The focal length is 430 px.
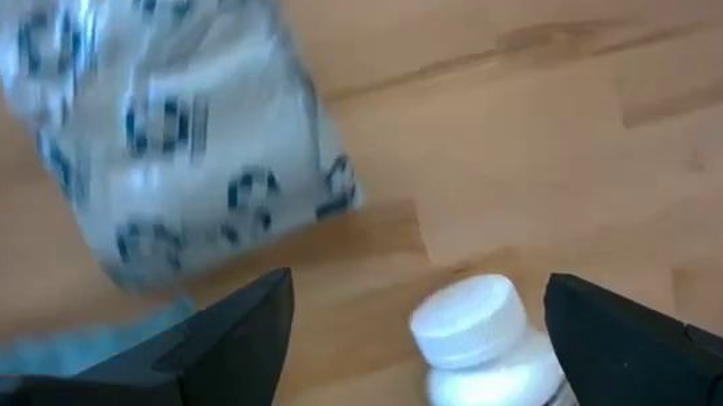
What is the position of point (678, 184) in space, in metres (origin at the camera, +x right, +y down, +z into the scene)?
(0.190, -0.011, 0.249)

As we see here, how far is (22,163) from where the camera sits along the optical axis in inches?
8.25

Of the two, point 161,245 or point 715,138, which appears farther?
point 715,138

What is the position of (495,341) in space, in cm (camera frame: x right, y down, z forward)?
(6.0, 6.2, 19.0)

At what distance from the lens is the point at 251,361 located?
0.080 m

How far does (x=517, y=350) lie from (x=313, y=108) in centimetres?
14.0

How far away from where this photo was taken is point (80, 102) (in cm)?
16.9

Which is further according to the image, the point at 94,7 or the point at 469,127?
the point at 469,127

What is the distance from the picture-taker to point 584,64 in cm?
23.5

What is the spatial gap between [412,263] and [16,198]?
19.6 cm

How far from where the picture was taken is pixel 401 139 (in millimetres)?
227

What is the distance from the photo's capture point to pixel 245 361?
77 mm

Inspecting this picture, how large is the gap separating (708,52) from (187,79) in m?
0.282

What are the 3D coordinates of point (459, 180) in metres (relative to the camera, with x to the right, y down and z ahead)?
(0.053, -0.012, 0.233)

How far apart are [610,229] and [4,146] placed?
1.043ft

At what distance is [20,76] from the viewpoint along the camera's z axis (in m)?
0.171

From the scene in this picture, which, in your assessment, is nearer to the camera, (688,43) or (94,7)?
(94,7)

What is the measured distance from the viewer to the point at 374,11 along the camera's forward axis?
22.0 cm

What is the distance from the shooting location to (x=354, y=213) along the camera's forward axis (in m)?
0.228

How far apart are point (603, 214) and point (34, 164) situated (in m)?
0.299

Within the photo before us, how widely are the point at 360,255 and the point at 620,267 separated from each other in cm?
15.7
